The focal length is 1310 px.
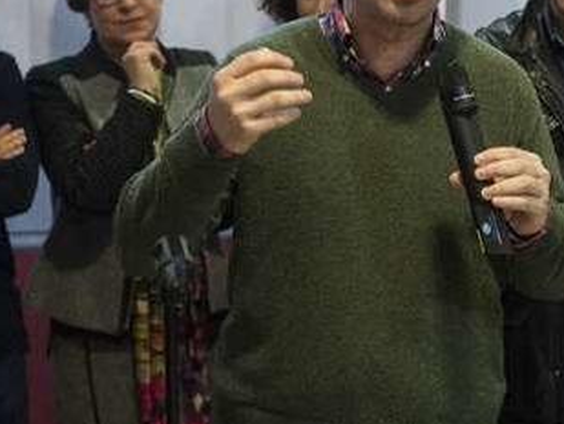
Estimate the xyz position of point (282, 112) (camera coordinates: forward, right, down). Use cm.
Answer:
(150, 0, -11)

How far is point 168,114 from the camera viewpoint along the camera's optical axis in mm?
2542

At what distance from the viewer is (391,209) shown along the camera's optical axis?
1.67 metres

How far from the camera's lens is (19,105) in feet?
8.65

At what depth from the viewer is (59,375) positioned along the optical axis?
2708 millimetres

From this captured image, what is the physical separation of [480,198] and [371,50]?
28 cm

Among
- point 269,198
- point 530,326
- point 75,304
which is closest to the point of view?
point 269,198

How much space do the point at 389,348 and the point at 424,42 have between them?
0.40 m

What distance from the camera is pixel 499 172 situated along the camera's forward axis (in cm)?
154

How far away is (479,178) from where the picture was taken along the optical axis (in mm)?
1541

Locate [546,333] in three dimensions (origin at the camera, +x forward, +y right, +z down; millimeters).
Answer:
(2112, 430, 197)

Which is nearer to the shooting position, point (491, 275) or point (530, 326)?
point (491, 275)

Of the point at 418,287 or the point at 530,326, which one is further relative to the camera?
the point at 530,326

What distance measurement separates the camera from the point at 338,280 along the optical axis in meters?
1.67

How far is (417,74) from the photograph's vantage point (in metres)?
1.71

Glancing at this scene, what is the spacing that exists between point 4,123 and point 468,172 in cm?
131

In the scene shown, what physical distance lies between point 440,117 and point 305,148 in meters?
0.19

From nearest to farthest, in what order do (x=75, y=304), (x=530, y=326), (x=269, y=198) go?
(x=269, y=198) → (x=530, y=326) → (x=75, y=304)

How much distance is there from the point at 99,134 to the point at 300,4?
554 millimetres

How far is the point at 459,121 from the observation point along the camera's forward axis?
5.21 ft

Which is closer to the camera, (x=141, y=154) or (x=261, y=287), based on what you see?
(x=261, y=287)

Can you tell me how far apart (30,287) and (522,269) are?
1.27 metres

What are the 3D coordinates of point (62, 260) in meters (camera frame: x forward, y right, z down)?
(2.64, -0.44, 0.10)
